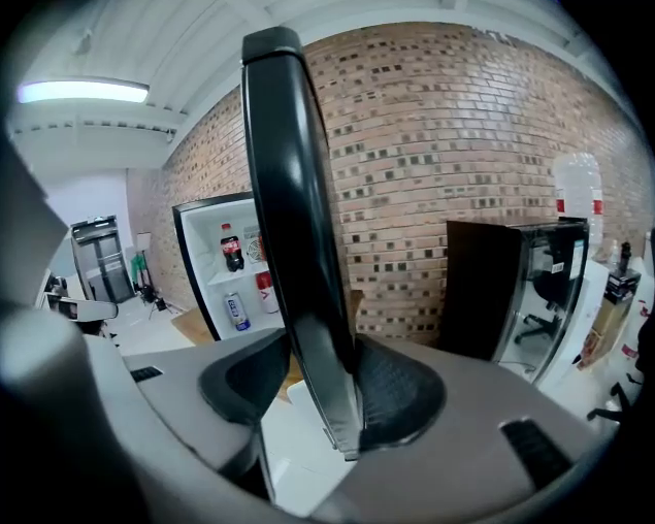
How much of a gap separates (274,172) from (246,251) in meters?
0.566

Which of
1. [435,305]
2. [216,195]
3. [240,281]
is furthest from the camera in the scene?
[216,195]

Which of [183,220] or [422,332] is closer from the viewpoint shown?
[183,220]

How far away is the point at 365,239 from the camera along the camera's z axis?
84.6 cm

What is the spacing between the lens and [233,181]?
1.018m

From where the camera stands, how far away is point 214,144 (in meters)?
0.980

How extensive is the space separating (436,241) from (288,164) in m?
0.887

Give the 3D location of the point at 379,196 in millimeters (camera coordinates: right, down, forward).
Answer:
(271, -341, 754)

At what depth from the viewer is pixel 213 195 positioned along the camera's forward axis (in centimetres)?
113.7

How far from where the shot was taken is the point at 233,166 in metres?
0.979

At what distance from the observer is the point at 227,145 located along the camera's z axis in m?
0.942

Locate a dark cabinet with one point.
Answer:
(514,274)

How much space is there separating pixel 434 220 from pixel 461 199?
0.183 metres

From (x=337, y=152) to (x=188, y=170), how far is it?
5.521ft

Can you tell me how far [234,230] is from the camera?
1.617 feet

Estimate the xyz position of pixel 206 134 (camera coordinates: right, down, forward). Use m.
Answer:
(-1.149, -1.204, 0.973)

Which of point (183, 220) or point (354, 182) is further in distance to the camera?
point (354, 182)

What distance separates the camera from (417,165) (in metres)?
0.641
